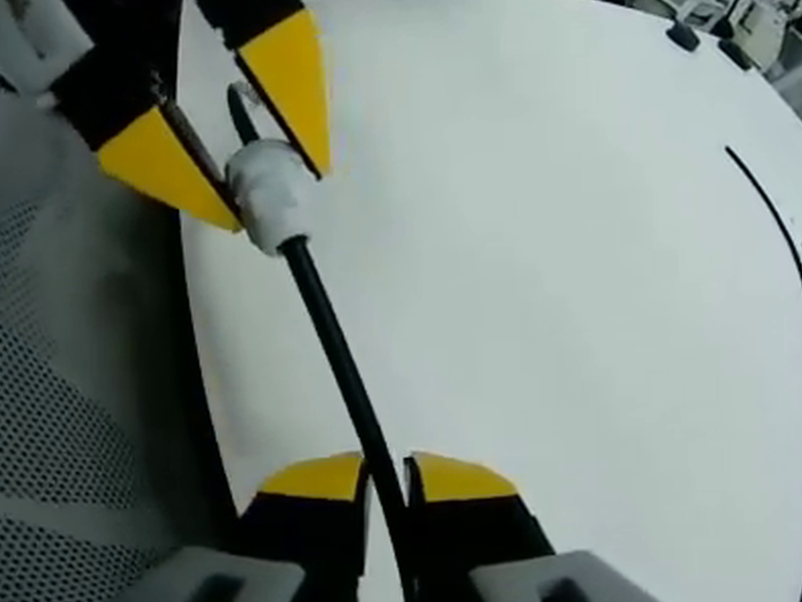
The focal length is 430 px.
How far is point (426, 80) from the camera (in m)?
0.330
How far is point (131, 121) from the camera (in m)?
0.086
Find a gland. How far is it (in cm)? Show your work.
Location: (263, 188)
Edge pixels: (240, 212), (311, 173)
Apparent size = sqrt((311 - 240)^2 + (212 - 173)^2) = 81 px
Physical size: about 2.2 cm
Depth = focal length * physical size / apparent size = 430 * 2.2 / 81 = 11.7 cm
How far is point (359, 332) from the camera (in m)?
0.210
